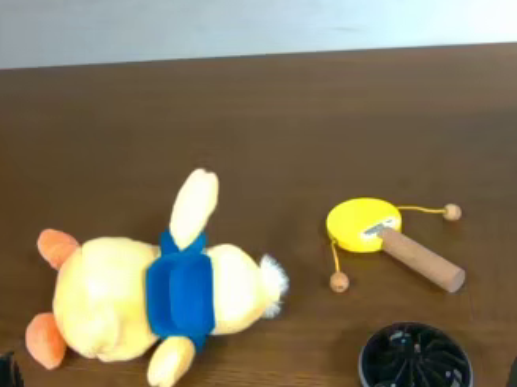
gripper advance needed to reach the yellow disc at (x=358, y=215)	0.24 m
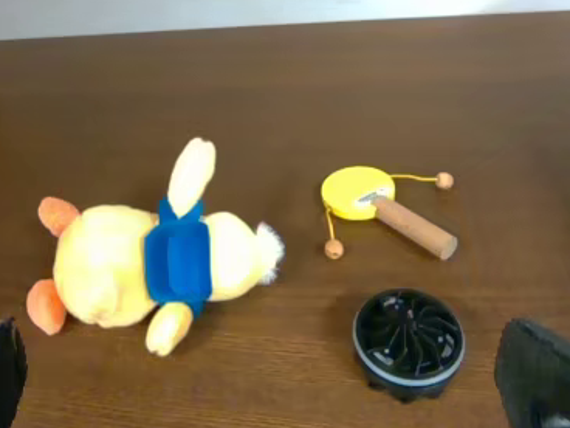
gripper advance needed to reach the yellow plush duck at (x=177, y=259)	0.14 m
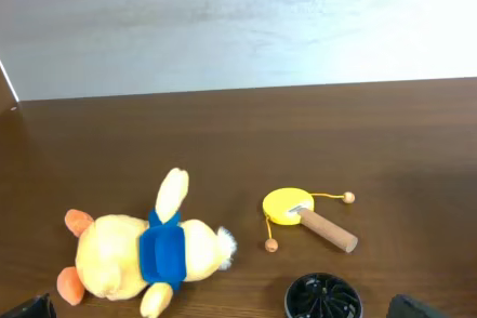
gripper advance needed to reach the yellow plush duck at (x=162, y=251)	0.14 m
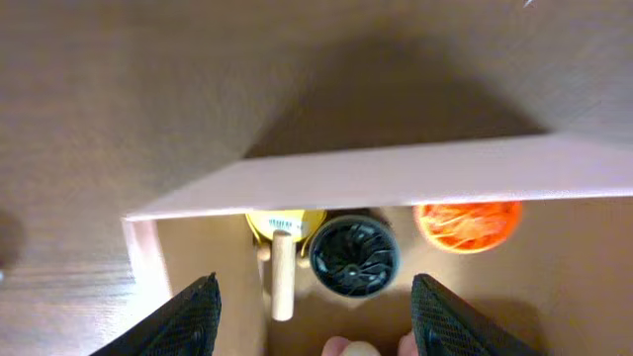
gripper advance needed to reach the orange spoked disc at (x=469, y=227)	0.07 m
